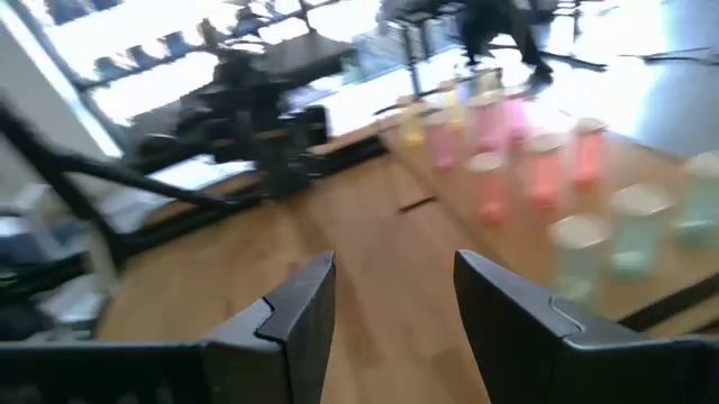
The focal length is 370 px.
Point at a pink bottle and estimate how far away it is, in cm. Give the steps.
Pixel: (590, 153)
Edges: (589, 184), (590, 118)
Apparent span = sqrt((590 - 589)**2 + (184 - 118)**2) = 66 px
Real span ~ 6.0 cm
Distance = focal length * real span / apparent span = 370 * 6.0 / 66 = 33.6 cm
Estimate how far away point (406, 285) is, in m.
0.486
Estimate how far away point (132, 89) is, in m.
2.966
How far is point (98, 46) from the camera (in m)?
2.801
